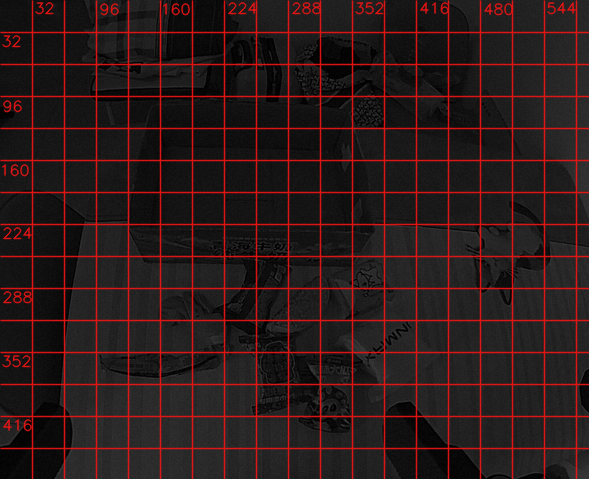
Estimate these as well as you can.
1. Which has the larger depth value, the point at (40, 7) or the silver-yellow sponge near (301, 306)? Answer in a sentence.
The point at (40, 7) is farther.
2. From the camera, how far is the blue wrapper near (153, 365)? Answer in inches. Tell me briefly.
Roughly 18.2 in.
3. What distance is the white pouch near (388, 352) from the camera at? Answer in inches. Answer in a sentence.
The camera is 19.2 in from the white pouch near (388, 352).
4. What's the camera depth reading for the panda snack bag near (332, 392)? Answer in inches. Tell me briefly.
About 18.7 in.
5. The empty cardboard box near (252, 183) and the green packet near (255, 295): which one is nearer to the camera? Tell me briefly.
The green packet.
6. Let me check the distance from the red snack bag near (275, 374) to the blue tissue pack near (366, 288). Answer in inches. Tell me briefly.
~7.5 in
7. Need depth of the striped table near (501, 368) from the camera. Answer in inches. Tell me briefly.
Roughly 22.2 in.
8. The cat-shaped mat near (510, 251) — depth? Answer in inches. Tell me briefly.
About 27.1 in.
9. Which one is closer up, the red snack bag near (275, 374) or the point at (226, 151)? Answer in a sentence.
The red snack bag near (275, 374) is nearer.
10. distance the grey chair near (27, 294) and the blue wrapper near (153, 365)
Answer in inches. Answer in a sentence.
I get 8.5 in.
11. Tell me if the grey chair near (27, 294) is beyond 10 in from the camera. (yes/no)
Yes.
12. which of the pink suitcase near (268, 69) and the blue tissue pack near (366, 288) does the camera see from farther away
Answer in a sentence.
The pink suitcase sits farther back.
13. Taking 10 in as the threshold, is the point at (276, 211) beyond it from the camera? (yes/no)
Yes.
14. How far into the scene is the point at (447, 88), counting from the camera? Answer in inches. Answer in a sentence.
It's about 53.3 in away.
